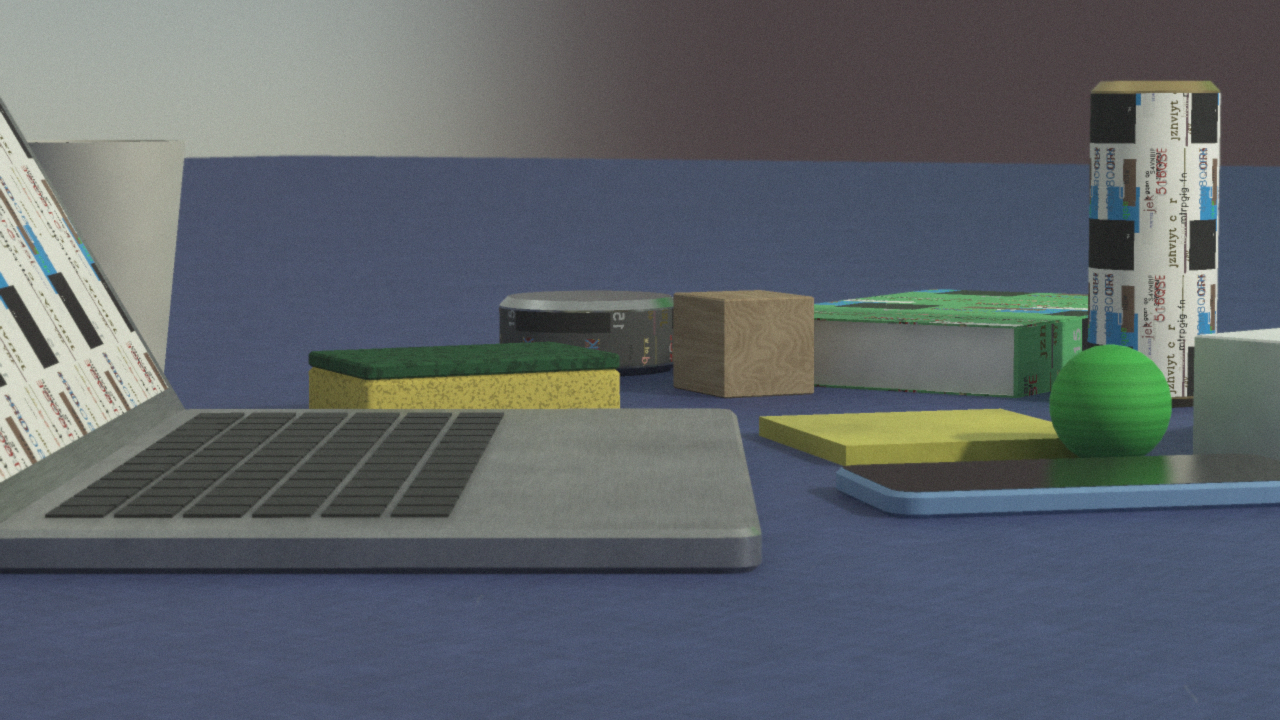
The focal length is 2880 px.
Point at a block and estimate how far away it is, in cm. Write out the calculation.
Location: (743, 343)
Opposite edges: (673, 344), (813, 344)
Size in the image = 813 - 673 = 140 px
Physical size: about 6.4 cm
Distance = focal length * physical size / size in the image = 2880 * 6.4 / 140 = 131.7 cm
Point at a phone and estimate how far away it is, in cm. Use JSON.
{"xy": [1063, 485], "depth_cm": 88.3}
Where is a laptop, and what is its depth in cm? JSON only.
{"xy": [316, 472], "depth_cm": 88.1}
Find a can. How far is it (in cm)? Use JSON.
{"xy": [596, 324], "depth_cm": 132.1}
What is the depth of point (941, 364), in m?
1.247
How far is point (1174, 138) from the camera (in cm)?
117.3
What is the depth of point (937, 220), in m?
3.123
